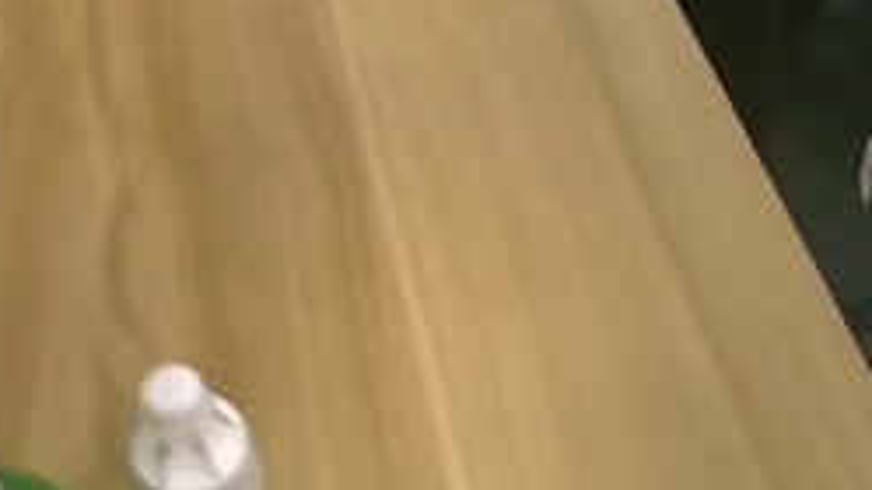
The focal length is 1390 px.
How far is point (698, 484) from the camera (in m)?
0.301
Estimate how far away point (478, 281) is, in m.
0.345
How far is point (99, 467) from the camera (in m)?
0.323
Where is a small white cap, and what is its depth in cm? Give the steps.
Location: (194, 449)
Edges: (134, 479), (246, 423)
Apparent size = sqrt((246 - 134)^2 + (479 - 423)^2) = 125 px
Physical size ≈ 2.7 cm
Distance = focal length * physical size / apparent size = 1390 * 2.7 / 125 = 30.0 cm
